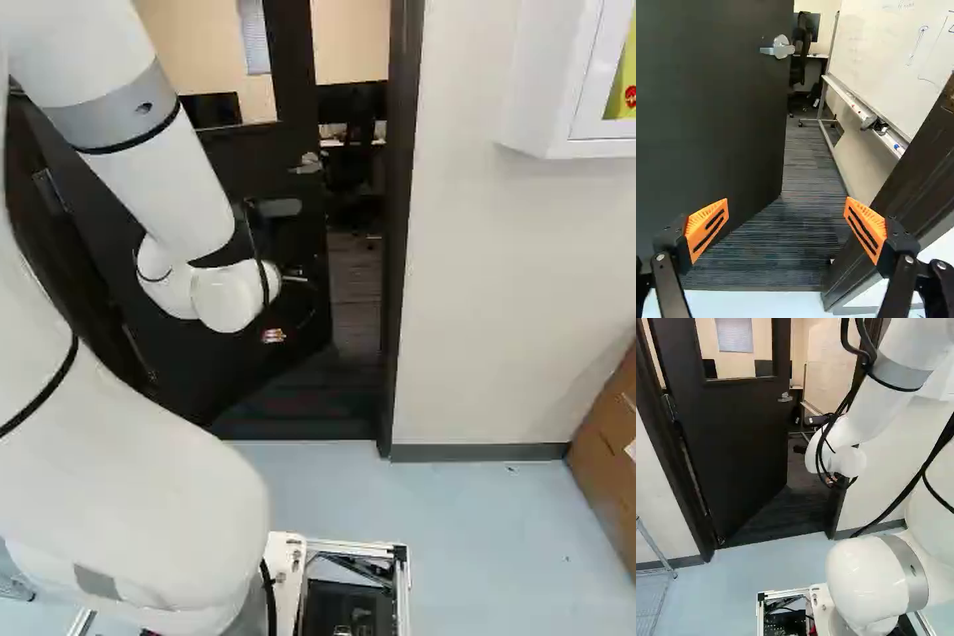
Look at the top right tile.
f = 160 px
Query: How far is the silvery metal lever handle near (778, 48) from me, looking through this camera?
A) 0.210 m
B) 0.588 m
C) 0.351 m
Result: B
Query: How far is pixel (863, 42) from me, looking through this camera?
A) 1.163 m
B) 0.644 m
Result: A
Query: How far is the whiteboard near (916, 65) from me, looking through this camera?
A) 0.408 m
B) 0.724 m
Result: B
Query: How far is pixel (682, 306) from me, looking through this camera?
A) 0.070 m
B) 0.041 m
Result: A
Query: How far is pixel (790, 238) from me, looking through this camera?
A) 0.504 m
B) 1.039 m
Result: B
